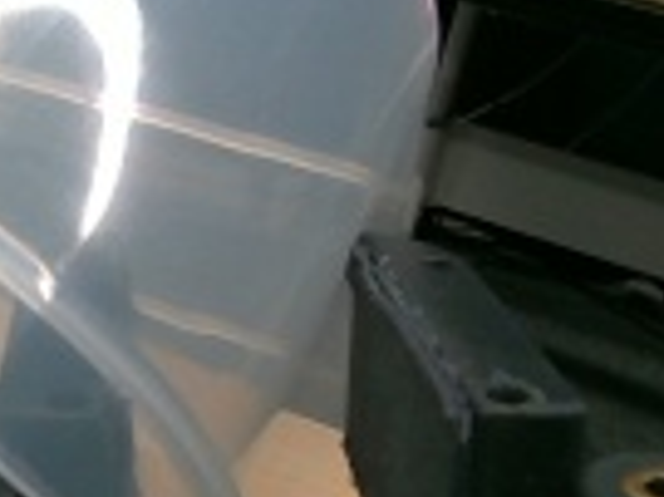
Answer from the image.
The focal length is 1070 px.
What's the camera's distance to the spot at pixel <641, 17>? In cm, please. 109.9 centimetres
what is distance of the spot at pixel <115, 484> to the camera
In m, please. 0.077 metres
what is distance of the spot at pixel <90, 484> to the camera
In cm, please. 7.6 centimetres
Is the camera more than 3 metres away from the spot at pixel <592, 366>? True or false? false
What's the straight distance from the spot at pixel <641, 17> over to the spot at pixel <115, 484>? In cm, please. 109.6 centimetres
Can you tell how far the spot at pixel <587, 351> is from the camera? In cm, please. 197.3 centimetres
